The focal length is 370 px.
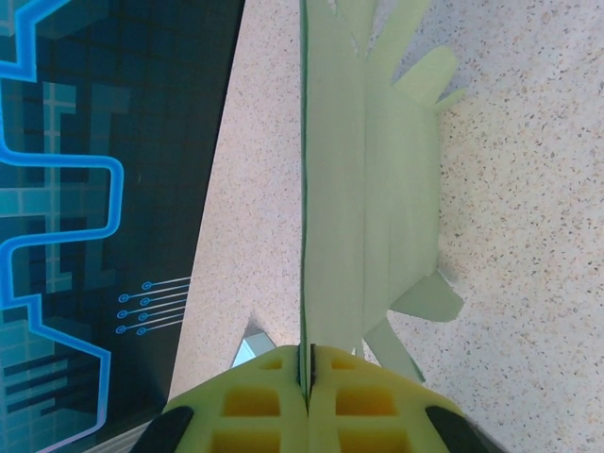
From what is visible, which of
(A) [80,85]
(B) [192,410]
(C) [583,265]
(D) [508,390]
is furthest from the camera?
(A) [80,85]

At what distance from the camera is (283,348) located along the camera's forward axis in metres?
0.088

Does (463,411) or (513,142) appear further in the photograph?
(463,411)

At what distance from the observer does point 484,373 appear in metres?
0.333

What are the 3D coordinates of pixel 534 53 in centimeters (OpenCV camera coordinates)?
(17.8, -13.6, 28.1)

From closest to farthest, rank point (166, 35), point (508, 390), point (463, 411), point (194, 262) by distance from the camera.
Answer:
point (508, 390) < point (463, 411) < point (166, 35) < point (194, 262)

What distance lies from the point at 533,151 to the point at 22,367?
2.474ft

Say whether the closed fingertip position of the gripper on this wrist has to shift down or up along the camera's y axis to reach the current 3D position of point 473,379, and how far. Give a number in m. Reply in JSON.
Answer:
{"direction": "down", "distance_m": 0.105}

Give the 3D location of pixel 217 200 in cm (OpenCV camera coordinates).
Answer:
(-14.5, -5.0, 62.3)

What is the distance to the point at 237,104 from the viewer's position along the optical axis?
55.6 centimetres

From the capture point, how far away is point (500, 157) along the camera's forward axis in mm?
306

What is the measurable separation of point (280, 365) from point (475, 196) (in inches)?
11.65

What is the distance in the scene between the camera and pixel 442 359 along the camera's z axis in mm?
362

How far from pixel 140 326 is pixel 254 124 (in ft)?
1.457

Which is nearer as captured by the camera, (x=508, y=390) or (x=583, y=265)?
(x=583, y=265)

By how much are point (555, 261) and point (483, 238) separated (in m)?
0.056

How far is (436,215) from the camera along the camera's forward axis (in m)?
0.341

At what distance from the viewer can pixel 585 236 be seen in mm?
270

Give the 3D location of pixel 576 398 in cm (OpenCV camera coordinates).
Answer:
(21.2, 13.1, 28.5)

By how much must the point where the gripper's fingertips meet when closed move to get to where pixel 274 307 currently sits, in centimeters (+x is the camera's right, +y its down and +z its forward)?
(-4.4, 7.8, 45.0)

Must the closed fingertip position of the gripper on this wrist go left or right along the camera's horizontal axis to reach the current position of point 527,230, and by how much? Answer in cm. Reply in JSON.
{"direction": "right", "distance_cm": 18.0}

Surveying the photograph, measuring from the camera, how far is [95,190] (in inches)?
20.54

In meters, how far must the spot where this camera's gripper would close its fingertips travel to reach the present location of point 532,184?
0.278

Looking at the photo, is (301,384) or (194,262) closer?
(301,384)

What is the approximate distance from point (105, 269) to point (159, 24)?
0.375m

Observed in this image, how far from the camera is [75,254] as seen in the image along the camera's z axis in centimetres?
54.9

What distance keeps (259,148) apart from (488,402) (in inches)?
16.12
